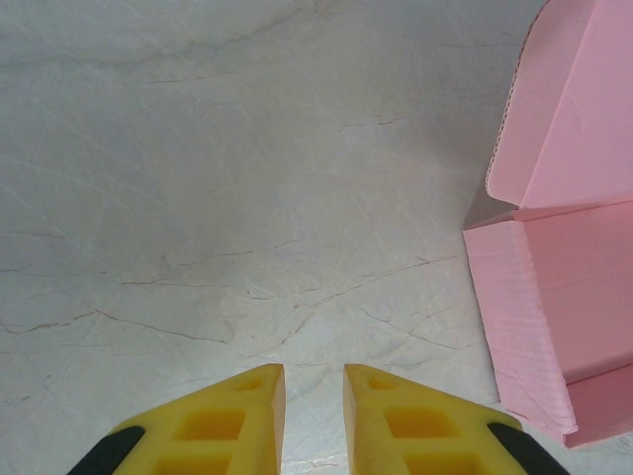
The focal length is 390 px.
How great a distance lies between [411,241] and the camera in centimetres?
21.2

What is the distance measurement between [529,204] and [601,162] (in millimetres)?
40

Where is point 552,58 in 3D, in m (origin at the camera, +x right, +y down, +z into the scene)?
(0.086, -0.064, 0.136)

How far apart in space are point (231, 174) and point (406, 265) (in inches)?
4.06

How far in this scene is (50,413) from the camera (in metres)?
0.168

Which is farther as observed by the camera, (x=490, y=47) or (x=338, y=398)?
(x=490, y=47)

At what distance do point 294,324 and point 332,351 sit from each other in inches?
0.97

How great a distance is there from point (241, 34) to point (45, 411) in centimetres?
20.1

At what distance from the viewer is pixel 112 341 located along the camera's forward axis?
0.575 ft

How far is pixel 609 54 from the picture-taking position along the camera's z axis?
0.485ft

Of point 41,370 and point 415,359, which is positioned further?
point 415,359

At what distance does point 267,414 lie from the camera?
67mm

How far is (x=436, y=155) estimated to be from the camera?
8.64 inches

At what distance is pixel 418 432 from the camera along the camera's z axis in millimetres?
72

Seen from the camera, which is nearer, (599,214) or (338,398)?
(338,398)

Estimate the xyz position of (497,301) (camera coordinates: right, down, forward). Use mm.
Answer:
(97, 32, 200)

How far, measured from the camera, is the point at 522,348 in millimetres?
188
